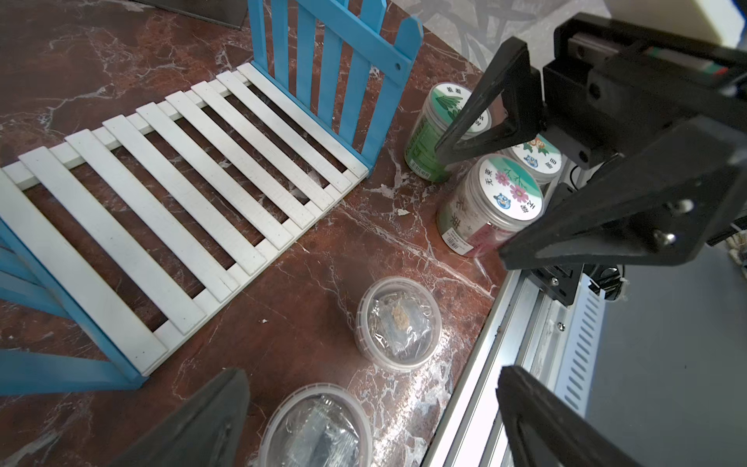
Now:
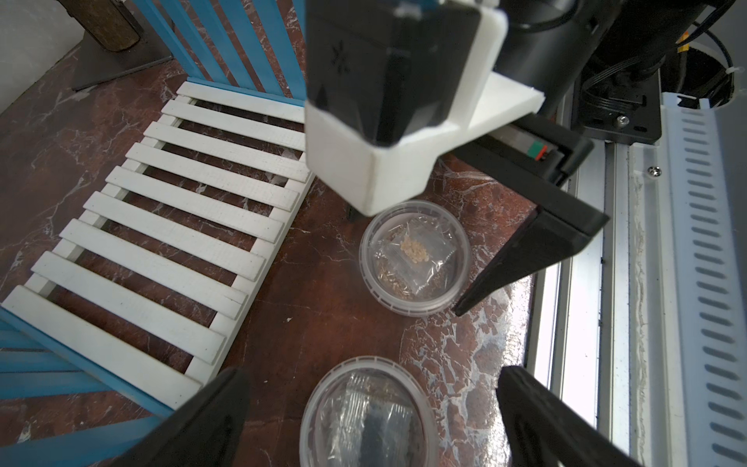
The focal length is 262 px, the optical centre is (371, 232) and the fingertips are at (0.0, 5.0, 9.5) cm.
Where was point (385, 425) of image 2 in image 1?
[334, 445]
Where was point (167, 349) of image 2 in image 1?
[136, 299]
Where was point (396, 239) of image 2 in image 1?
[390, 304]
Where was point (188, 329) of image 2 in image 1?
[172, 292]
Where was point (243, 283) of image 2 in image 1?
[239, 273]
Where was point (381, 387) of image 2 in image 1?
[337, 414]
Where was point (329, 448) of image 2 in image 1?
[286, 450]
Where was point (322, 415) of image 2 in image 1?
[288, 421]
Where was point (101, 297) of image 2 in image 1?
[88, 219]
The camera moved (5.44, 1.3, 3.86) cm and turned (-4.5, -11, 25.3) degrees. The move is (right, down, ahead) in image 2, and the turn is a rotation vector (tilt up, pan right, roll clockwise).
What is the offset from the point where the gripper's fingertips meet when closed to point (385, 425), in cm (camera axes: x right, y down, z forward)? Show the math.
In image 1: (334, 445)
Lens distortion: small, but non-square pixels can throw off triangulation
Estimated depth ~ 13.3 cm
Right of the camera ~ 0.7 cm
Down from the camera ~ 9.2 cm
Offset = (right, down, depth) - fingertips = (0.7, 9.2, 13.3) - (0.0, 5.0, 9.5) = (0.7, 4.2, 3.8) cm
If I closed now, would that point be between the fingertips? no
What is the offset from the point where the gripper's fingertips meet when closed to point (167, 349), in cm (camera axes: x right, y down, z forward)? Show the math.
In image 1: (136, 299)
Lens distortion: small
With the camera's turn undone = (136, 299) rotated by (4.5, 11, -25.3) degrees = (255, 341)
Parallax in x = 255 - 167 = 88 px
Pixels from centre = 255 - 371 = -116 px
Depth = (focal length * move right - pixels from centre * move ahead) / parallax = (262 * 5.44 - (-116) * 3.86) / 88 = (1425.28 - (-447.76)) / 88 = 1873.04 / 88 = 21.3 cm
Right of the camera ~ -16.7 cm
Down from the camera ~ 9.0 cm
Offset = (right, down, depth) - fingertips = (-16.7, 9.0, 21.3) - (0.0, 5.0, 9.5) = (-16.7, 4.0, 11.8) cm
If I closed now, would that point be between the fingertips? no
